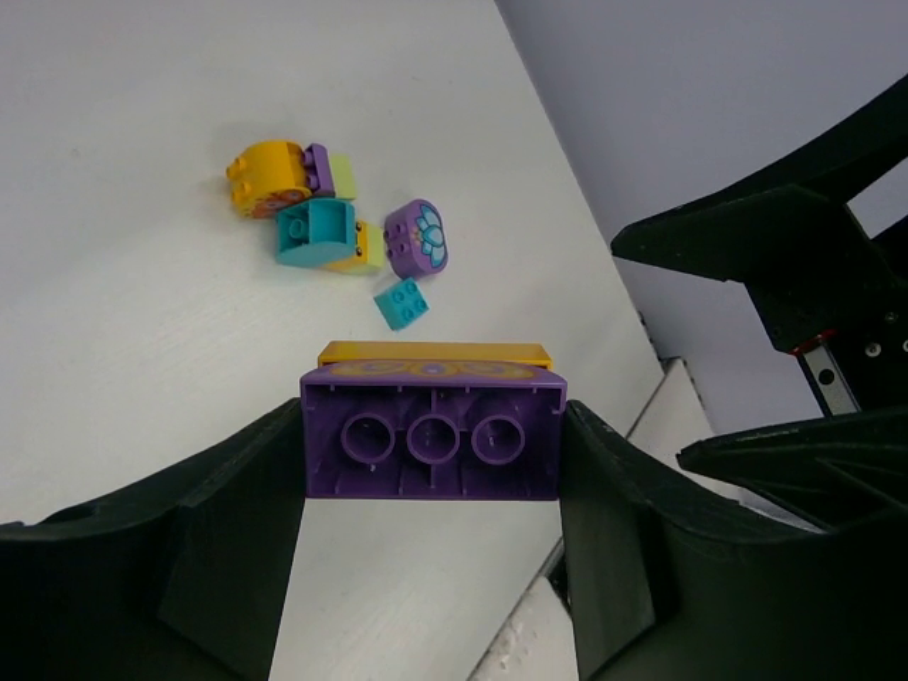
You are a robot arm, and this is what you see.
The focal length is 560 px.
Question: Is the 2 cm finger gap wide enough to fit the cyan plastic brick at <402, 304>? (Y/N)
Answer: N

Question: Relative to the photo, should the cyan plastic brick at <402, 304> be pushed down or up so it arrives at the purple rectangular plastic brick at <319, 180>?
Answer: Up

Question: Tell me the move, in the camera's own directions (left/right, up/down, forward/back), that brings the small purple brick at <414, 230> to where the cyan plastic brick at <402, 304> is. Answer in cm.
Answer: 1.0 cm left; 5.9 cm down; 0.0 cm back

